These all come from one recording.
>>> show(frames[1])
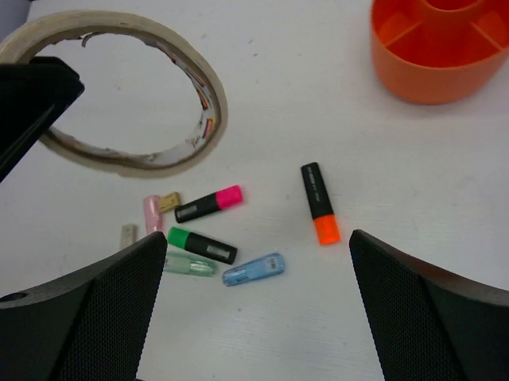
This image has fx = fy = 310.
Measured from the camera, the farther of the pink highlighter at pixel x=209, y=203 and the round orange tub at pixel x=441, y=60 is the pink highlighter.
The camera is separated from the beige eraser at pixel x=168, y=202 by 46.1 cm.
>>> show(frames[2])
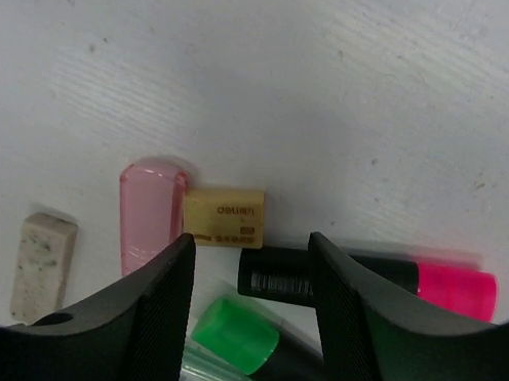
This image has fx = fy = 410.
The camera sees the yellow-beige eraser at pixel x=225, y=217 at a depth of 16.1 cm.
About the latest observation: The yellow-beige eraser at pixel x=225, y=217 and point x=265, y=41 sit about 6.9 cm from each other.
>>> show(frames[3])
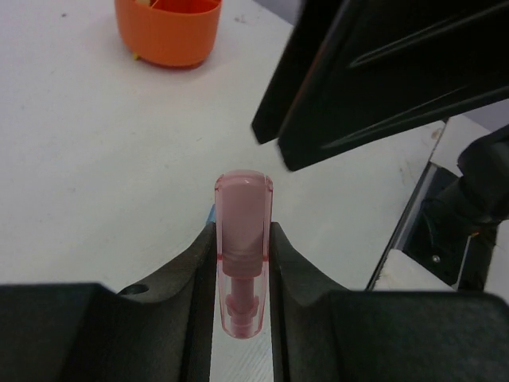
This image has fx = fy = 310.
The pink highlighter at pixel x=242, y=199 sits 13.3 cm from the camera.
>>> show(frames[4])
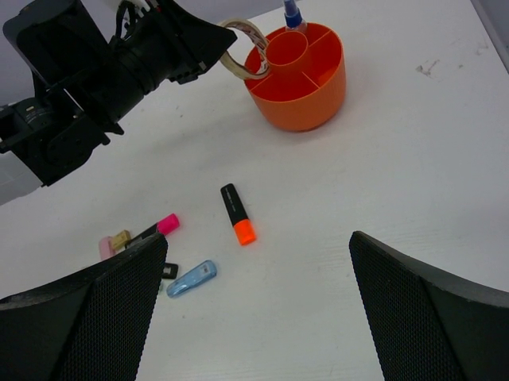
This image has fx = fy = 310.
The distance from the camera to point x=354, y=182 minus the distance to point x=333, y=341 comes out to 6.6 cm.
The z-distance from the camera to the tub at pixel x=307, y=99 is 42.6 cm.
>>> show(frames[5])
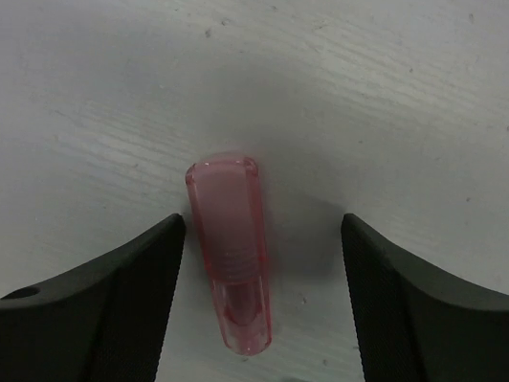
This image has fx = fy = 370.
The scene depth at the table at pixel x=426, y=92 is 13.6 cm.
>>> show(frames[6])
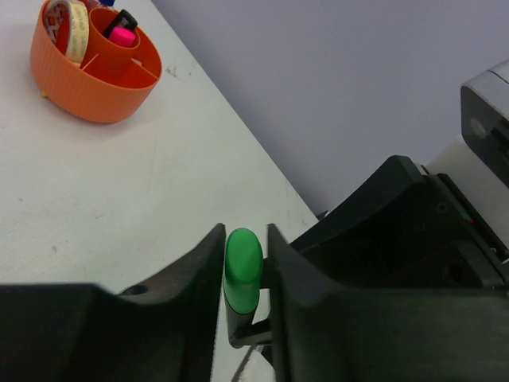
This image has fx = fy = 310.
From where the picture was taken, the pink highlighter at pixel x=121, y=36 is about 36.8 cm away.
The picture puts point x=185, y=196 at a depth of 49.2 cm.
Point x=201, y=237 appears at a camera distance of 47.8 cm.
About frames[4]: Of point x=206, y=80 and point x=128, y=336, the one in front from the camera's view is point x=128, y=336.
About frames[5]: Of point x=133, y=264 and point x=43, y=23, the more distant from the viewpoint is point x=43, y=23.
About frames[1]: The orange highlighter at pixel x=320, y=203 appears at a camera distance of 38.6 cm.
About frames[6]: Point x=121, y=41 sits 37.4 cm from the camera.
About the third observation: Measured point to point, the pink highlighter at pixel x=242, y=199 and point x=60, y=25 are 51.7 cm apart.
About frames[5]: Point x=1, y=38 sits 14.3 cm from the camera.
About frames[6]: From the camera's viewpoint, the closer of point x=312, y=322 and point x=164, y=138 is point x=312, y=322.
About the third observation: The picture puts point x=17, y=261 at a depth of 27.2 cm.
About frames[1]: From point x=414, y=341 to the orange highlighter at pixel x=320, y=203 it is 29.8 cm.
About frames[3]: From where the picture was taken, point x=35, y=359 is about 3.0 cm away.
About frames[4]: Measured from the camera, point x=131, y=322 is 11.2 cm away.
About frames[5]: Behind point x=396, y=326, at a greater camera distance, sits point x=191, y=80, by 5.9 cm.
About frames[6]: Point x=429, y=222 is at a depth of 14.1 cm.
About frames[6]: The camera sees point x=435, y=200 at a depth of 14.1 cm.
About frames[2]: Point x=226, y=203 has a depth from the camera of 16.0 cm.
